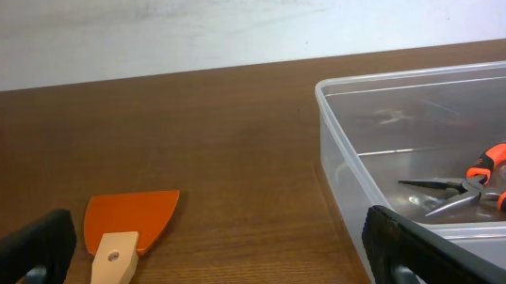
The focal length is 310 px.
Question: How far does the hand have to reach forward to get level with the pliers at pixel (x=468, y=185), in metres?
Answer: ~0.155 metres.

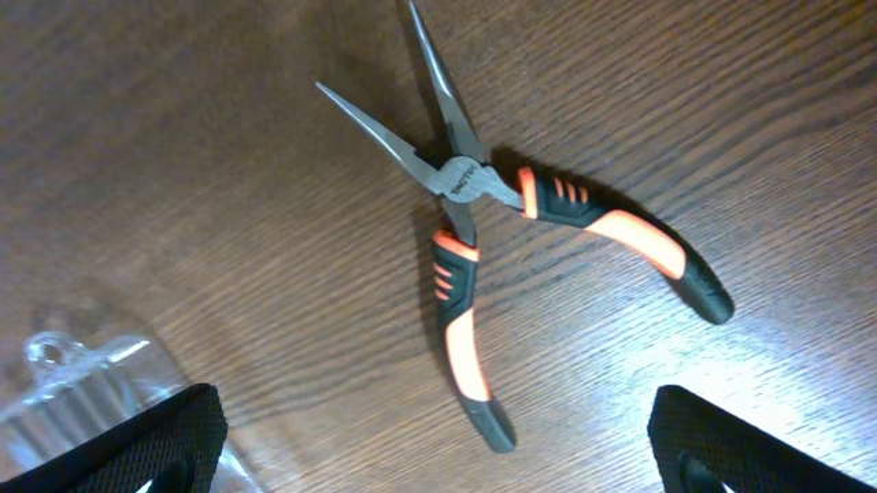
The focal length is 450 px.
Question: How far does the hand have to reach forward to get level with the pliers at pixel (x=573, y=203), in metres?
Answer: ~0.070 metres.

